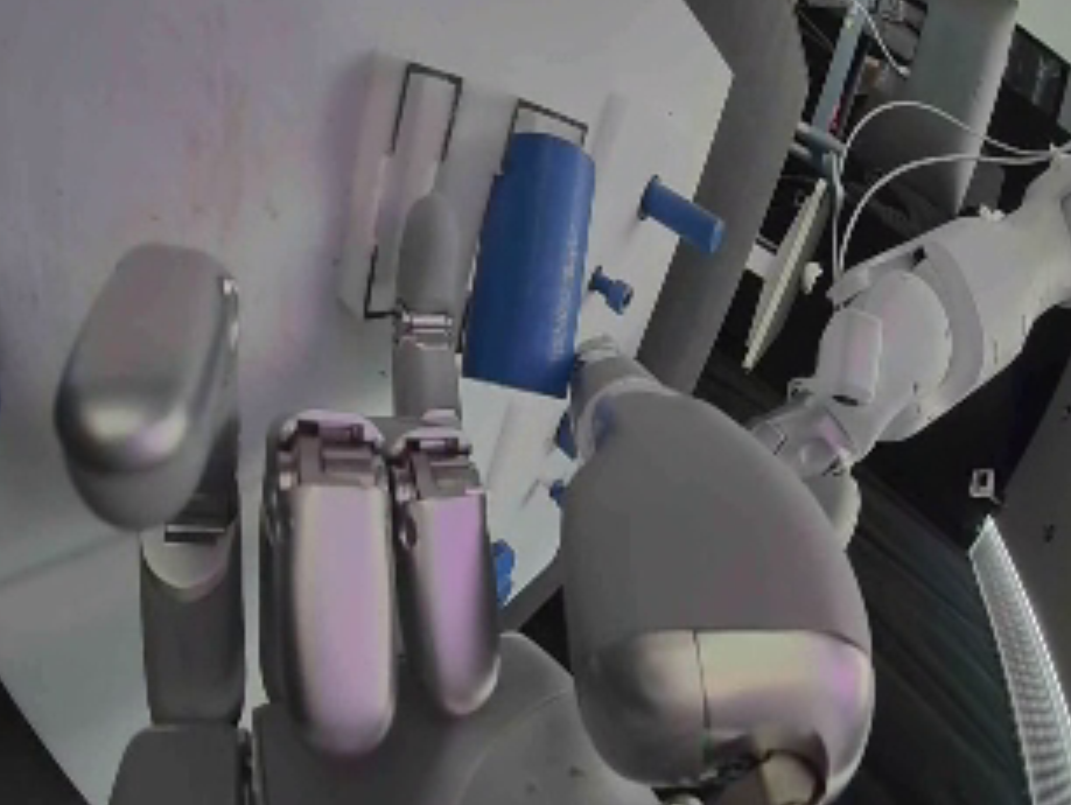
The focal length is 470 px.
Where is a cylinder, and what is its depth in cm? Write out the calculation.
Pixel: (530, 267)
Endpoints: (481, 255), (582, 268)
Span in pixels = sqrt((582 - 481)^2 + (268 - 255)^2) = 102 px
Actual span: about 2.9 cm
Distance = focal length * actual span / span in pixels = 470 * 2.9 / 102 = 13.4 cm
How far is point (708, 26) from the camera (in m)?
0.230
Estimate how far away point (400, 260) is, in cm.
12.3
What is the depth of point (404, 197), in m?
0.119
